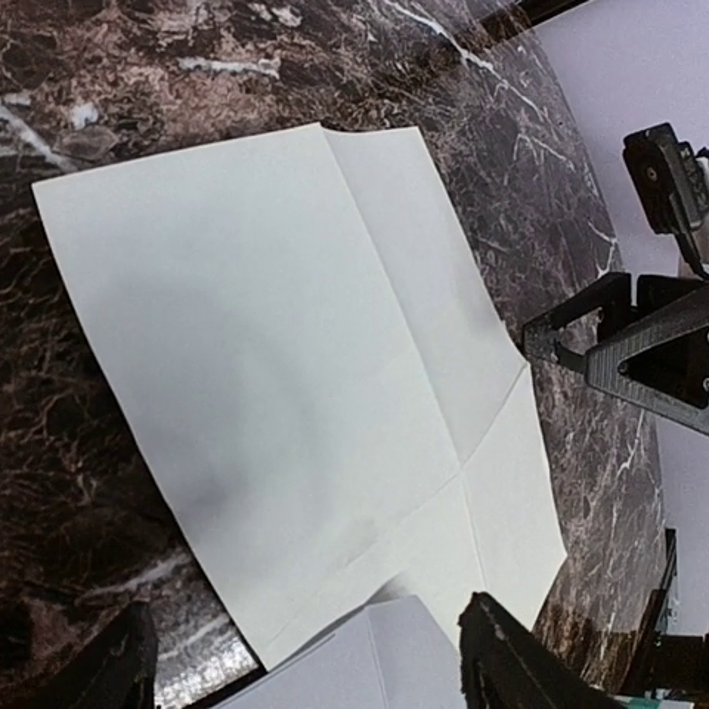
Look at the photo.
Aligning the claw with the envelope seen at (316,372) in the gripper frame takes 0.1 inches right and 0.8 inches up.
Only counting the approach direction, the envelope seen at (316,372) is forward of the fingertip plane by 3.0 inches.
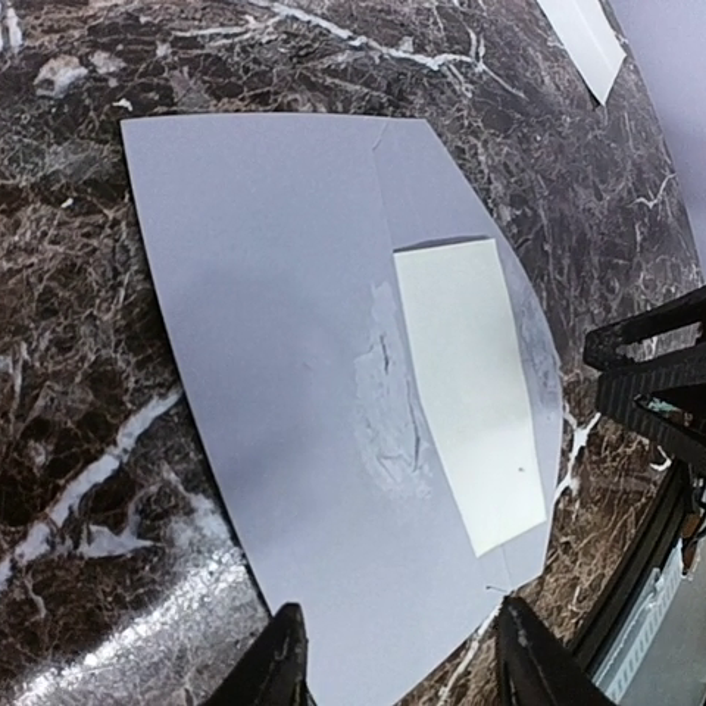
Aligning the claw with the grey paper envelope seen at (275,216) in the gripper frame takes 1.6 inches left and 2.5 inches up.
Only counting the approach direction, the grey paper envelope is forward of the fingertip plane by 3.8 inches.
